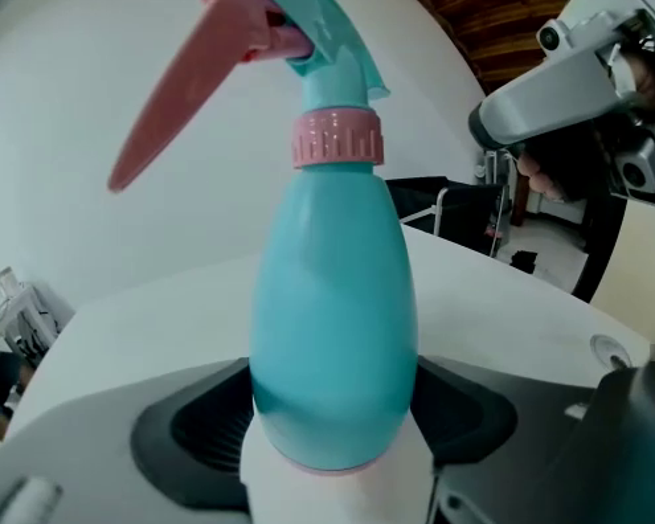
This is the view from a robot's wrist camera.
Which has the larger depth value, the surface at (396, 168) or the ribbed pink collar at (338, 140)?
The surface at (396, 168)
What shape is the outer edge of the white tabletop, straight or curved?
Curved
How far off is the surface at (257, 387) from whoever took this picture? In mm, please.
68 millimetres
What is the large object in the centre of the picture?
A spray bottle
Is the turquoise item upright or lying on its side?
It is upright.
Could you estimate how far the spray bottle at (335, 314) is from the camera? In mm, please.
57 millimetres
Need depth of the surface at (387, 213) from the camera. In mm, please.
63 millimetres
